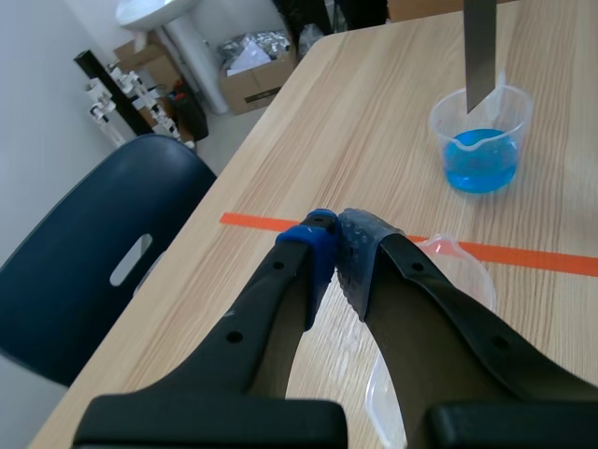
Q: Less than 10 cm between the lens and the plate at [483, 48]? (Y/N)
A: N.
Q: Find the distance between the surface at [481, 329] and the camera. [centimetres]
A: 6.7 cm.
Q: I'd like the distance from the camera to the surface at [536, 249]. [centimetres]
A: 34.5 cm.
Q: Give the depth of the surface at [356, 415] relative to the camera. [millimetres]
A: 308 mm.
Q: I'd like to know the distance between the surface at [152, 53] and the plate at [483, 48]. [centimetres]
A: 238.1 cm.
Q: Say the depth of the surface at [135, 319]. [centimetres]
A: 47.2 cm.
